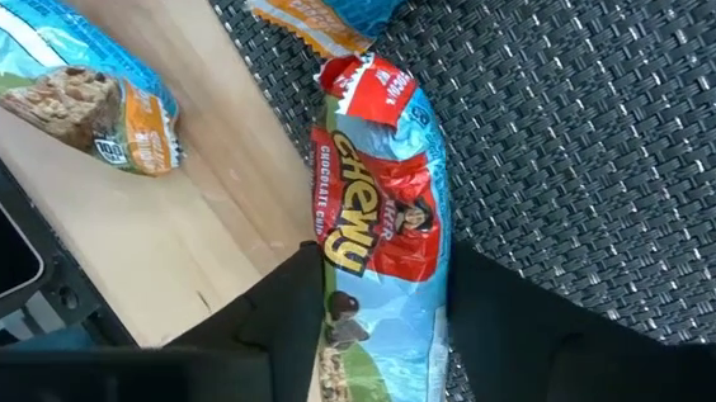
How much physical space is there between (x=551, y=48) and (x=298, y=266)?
72 millimetres

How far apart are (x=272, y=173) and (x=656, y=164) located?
0.095 meters

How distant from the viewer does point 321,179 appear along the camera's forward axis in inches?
3.62

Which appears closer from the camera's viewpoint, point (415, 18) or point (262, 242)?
point (415, 18)

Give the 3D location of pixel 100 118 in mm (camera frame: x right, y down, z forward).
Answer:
(-66, -21, 104)

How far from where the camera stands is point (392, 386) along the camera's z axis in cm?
9.0

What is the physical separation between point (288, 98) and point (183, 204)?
0.052 m

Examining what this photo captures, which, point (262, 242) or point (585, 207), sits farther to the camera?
point (262, 242)

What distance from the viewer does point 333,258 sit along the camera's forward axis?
9.0 centimetres

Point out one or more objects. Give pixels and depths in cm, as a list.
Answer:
- red Chewy bar (376, 239): 8.7 cm

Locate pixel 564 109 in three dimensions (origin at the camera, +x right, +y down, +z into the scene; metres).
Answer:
(0.046, -0.020, 0.092)

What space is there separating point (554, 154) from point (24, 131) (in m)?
0.173

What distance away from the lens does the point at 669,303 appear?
9.8 centimetres

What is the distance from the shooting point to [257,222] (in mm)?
126

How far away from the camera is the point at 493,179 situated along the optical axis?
101mm

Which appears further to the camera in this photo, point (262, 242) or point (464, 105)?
point (262, 242)

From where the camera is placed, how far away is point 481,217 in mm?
105

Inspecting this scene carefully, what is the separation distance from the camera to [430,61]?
3.85 inches
